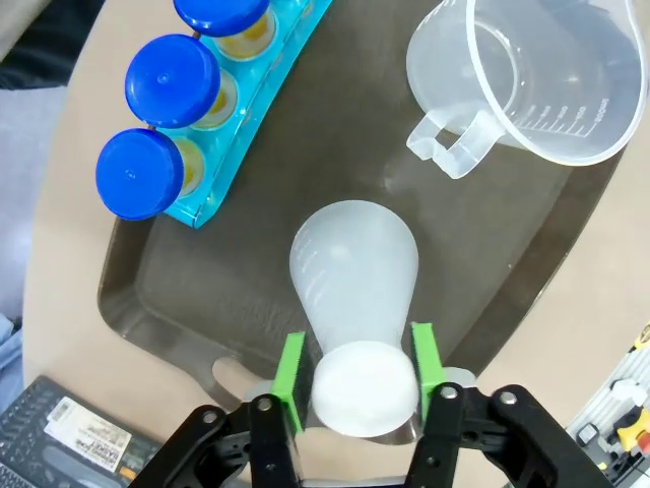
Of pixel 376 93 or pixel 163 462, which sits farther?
pixel 376 93

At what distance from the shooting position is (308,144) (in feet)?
0.747

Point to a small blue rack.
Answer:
(250, 113)

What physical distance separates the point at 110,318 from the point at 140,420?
0.481ft

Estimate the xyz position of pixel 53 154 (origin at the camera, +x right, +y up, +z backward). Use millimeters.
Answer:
(-213, 74, -224)

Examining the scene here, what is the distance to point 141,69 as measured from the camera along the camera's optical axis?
10.6cm

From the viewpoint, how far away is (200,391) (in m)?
0.302

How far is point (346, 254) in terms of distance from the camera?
0.603 ft

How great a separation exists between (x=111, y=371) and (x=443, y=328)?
301 millimetres

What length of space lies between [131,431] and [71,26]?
0.425 metres

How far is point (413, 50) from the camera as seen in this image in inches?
7.25

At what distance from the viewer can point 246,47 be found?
146 mm

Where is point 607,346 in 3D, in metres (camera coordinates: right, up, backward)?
(0.300, -0.103, -0.304)

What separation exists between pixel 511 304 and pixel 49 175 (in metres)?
0.375

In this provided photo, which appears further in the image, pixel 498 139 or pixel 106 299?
pixel 106 299

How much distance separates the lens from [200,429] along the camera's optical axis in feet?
0.305

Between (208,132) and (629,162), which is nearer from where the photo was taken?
(208,132)

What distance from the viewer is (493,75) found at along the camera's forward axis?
212mm
